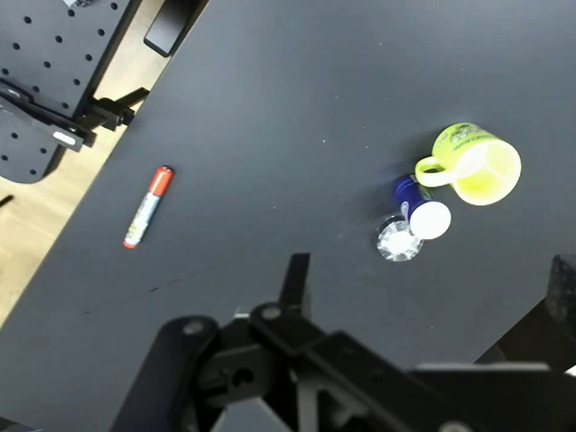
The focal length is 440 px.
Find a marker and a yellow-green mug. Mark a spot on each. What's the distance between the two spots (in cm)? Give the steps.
Marker: pixel (139, 224), depth ≈ 60.1 cm
Yellow-green mug: pixel (475, 162), depth ≈ 58.1 cm
Gap across the image ≈ 46.0 cm
Depth gap = 60.1 − 58.1 = 2.0 cm
Distance = √(gap across the image² + depth gap²) = √(46.0² + 2.0²) = 46.0 cm
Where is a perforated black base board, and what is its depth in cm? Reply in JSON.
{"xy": [40, 44], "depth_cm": 45.0}
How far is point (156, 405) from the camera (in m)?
0.083
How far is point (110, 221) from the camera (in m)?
0.611
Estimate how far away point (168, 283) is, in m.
0.668
